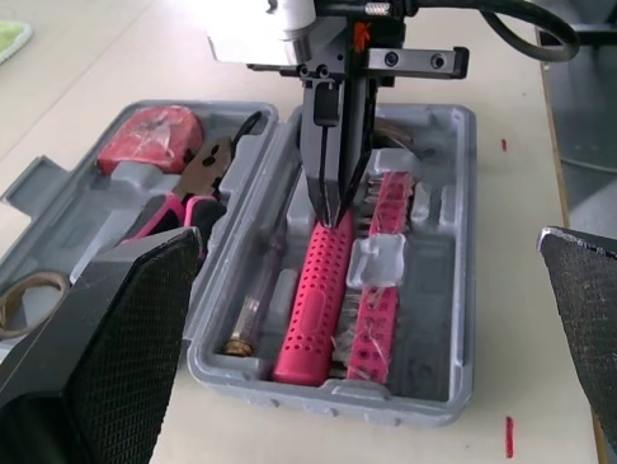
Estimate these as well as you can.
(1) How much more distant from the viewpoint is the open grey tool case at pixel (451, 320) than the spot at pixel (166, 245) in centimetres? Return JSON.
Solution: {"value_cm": 13.7}
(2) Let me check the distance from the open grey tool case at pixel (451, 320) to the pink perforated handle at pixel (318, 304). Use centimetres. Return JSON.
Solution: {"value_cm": 6.1}
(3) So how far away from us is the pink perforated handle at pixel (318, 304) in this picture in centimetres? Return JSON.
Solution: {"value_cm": 22.5}
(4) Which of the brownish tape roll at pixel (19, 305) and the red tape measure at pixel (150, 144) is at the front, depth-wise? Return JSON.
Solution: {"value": "brownish tape roll"}
